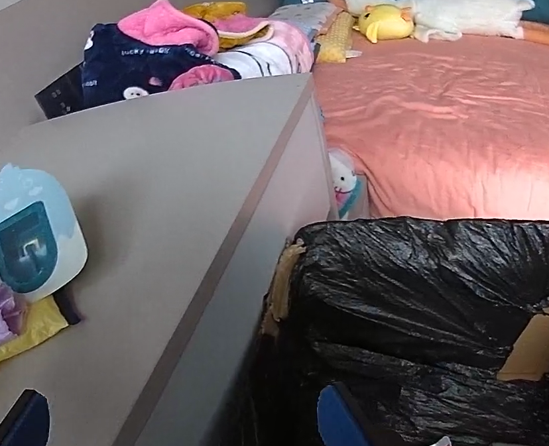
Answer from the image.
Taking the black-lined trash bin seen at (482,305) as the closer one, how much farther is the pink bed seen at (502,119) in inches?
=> 18.8 in
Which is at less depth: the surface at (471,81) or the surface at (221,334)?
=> The surface at (221,334)
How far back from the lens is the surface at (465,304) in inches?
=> 14.2 in
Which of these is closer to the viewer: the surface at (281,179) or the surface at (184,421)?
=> The surface at (184,421)
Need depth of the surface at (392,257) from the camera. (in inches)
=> 14.0 in
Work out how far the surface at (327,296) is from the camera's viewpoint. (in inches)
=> 15.1 in
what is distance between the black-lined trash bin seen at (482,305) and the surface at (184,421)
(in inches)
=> 11.7 in
